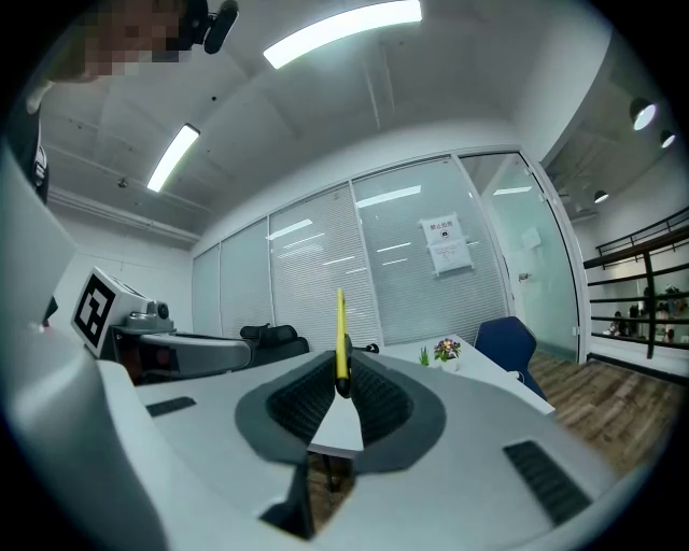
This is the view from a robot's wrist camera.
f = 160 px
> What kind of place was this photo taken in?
An office with glass partitions
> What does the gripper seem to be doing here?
Holding a slim yellow and black object
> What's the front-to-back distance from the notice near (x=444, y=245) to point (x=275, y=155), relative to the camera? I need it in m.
0.86 metres
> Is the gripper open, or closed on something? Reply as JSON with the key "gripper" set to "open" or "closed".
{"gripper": "closed"}
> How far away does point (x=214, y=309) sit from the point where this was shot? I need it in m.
2.05 metres
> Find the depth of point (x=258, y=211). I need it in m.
1.95 metres
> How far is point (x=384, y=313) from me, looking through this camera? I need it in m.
1.28 metres
